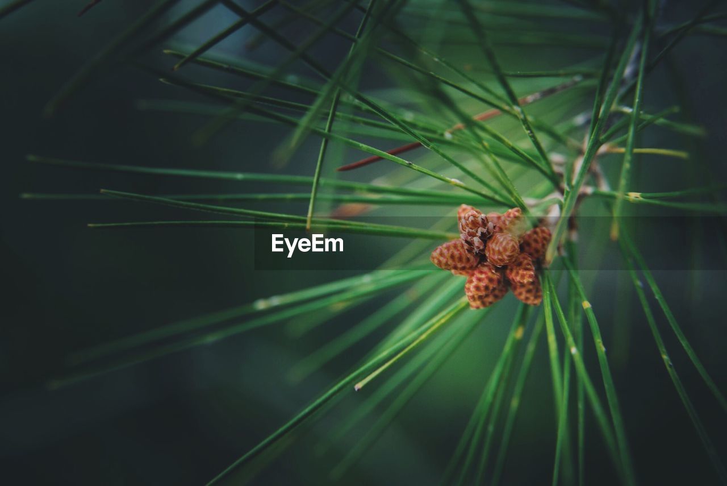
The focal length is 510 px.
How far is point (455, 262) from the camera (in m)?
0.139
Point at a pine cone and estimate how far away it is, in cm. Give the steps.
Pixel: (454, 256)
Opposite edges: (431, 253), (479, 260)
Apparent size = √((479 − 431)² + (260 − 253)²) = 49 px
Physical size ≈ 1.3 cm
Depth = focal length × physical size ÷ apparent size = 510 × 1.3 ÷ 49 = 13.5 cm
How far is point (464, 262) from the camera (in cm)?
13.9
